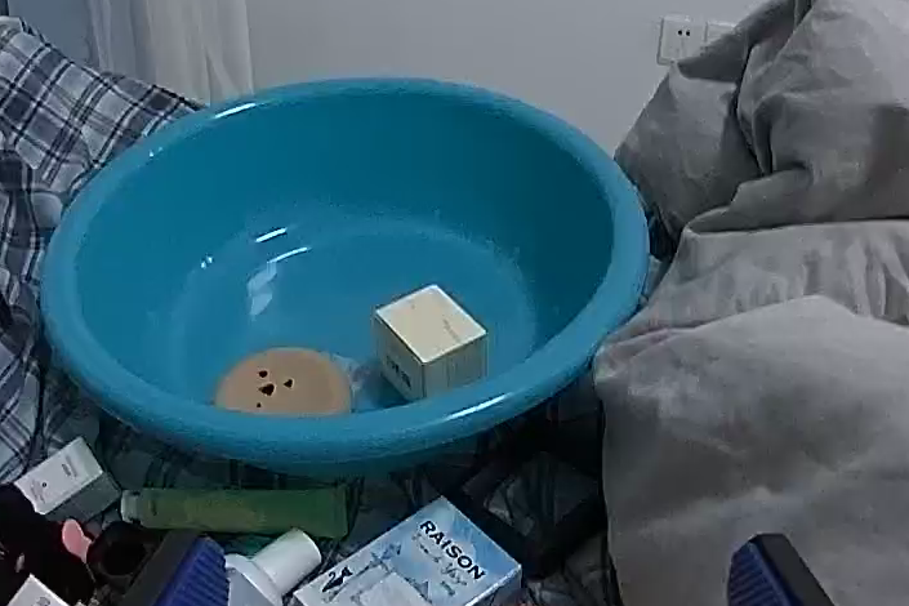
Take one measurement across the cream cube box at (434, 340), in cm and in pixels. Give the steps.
Physical size ≈ 6.1 cm
Edges: (379, 360), (481, 324)
Size in the image = sqrt((481 - 379)^2 + (360 - 324)^2) = 108 px
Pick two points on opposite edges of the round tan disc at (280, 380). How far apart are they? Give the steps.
Physical size ≈ 7.8 cm
Edges: (220, 379), (353, 383)
Size in the image = sqrt((353 - 220)^2 + (383 - 379)^2) = 133 px
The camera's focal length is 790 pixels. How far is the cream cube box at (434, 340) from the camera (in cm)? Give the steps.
Depth = focal length * physical size / size in the image = 790 * 6.1 / 108 = 44.6 cm
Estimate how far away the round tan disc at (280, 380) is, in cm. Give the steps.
Depth = focal length * physical size / size in the image = 790 * 7.8 / 133 = 46.3 cm
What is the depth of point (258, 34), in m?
1.428
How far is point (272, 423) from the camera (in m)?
0.317
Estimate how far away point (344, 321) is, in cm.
50.6
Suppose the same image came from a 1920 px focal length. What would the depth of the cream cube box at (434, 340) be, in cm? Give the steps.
Depth = focal length * physical size / size in the image = 1920 * 6.1 / 108 = 108.4 cm
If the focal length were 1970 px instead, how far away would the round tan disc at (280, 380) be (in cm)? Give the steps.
Depth = focal length * physical size / size in the image = 1970 * 7.8 / 133 = 115.5 cm
